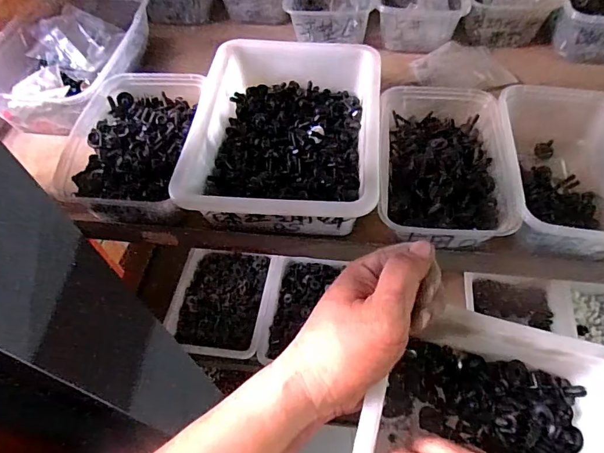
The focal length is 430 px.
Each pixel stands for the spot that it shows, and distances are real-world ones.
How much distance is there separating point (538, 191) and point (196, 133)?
0.324 metres

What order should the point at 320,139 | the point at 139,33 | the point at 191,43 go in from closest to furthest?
the point at 320,139
the point at 139,33
the point at 191,43

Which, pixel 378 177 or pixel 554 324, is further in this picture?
pixel 554 324

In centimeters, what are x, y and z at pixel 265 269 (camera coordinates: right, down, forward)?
(-7.4, 8.8, 87.1)

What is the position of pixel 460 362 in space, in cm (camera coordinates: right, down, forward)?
(12.4, 10.7, 32.9)

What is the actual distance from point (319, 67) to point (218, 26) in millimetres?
240

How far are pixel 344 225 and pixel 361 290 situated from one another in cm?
12.0

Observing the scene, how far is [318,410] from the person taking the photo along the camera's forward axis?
0.270 metres

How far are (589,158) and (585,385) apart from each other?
230 mm

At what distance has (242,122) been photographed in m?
0.470

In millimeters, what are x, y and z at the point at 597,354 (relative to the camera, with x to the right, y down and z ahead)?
(212, 92, 296)

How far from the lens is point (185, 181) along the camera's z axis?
384 mm

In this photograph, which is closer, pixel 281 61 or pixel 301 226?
pixel 301 226

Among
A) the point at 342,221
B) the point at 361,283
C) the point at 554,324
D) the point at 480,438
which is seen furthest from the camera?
the point at 554,324

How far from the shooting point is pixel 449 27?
53.6cm

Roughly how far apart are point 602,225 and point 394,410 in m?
0.257

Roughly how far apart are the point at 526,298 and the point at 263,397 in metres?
0.718

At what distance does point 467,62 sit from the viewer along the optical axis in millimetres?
539

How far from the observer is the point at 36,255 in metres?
0.375

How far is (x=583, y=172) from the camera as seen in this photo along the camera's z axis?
0.423 m

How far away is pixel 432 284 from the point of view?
28.2cm

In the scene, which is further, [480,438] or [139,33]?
[139,33]

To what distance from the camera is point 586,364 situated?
0.997 feet
